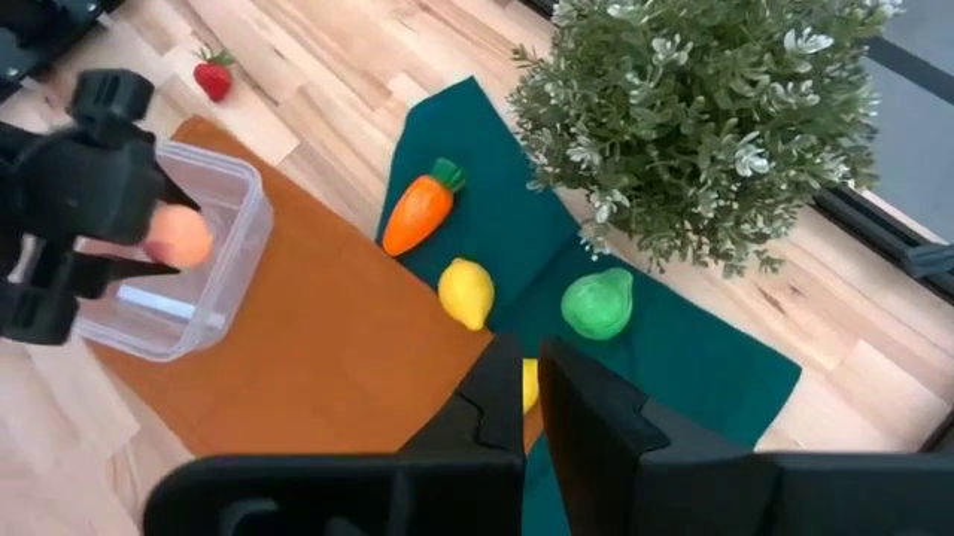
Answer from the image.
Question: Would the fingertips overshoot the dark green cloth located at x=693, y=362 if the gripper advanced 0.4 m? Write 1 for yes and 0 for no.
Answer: 1

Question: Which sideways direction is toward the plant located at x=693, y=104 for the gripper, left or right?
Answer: right

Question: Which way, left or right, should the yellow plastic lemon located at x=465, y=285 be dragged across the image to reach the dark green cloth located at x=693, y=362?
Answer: right

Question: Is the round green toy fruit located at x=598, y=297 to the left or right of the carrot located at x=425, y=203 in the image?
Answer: right

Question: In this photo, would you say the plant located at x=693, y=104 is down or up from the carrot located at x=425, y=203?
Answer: up

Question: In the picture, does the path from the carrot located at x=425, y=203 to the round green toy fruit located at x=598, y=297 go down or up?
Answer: down

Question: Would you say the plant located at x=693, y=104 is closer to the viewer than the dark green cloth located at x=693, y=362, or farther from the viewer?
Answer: closer

